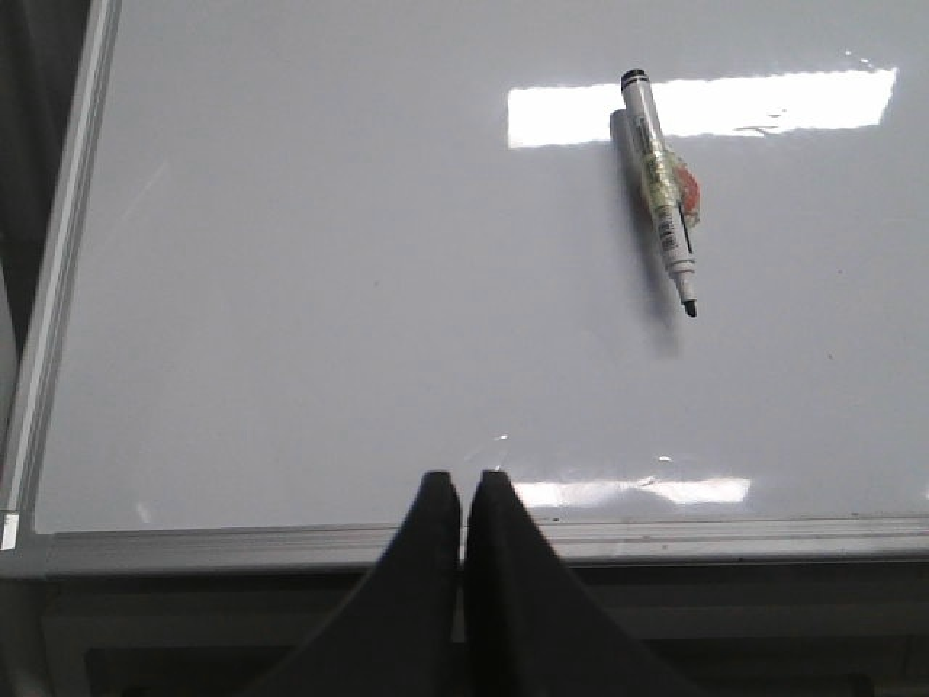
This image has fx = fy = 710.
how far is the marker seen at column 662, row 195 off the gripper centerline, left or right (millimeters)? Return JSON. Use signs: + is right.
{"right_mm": 102}
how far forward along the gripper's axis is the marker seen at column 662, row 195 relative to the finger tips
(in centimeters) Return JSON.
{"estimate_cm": 25.5}
